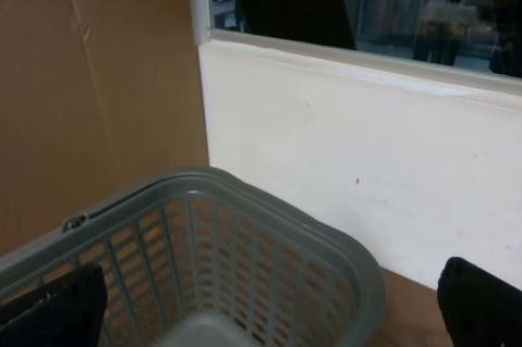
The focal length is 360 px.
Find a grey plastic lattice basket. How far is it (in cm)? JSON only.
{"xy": [233, 274], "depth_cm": 46.9}
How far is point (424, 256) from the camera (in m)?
0.62
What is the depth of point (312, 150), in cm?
66.0
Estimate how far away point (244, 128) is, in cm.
73.3
